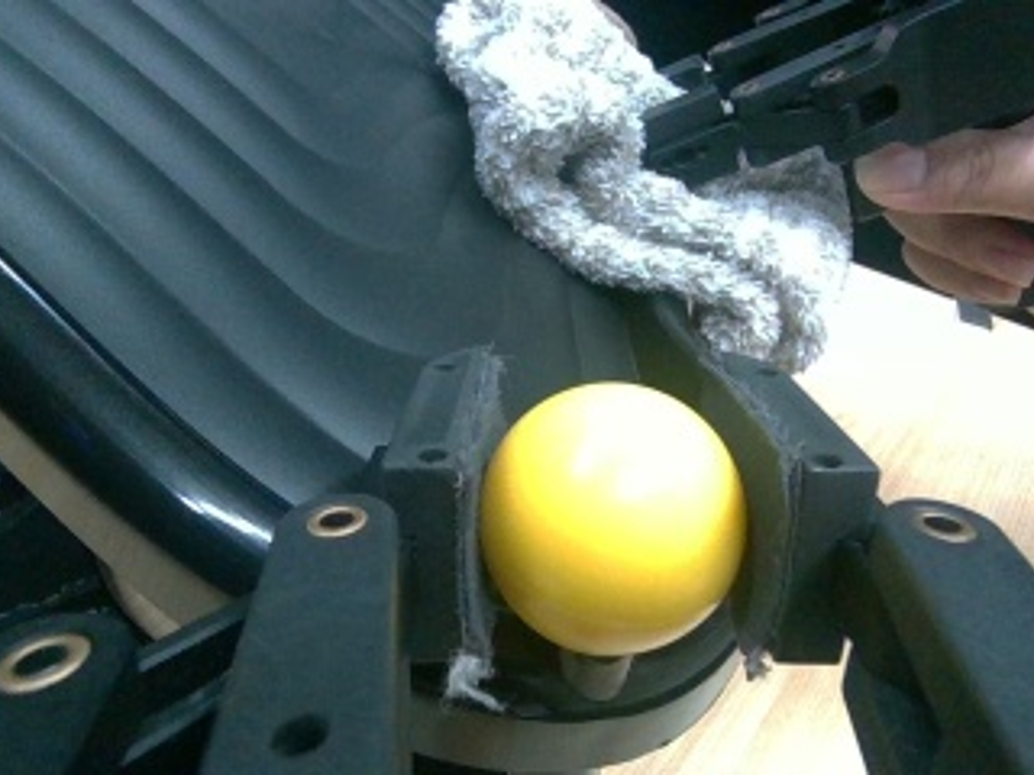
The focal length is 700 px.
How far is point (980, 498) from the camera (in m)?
0.32
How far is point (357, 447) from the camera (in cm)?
10.1
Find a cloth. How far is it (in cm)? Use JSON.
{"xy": [657, 195], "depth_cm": 18.1}
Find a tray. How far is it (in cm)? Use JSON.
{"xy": [221, 208], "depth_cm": 14.9}
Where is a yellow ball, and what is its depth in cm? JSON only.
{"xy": [612, 518], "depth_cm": 7.9}
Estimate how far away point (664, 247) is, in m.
0.18
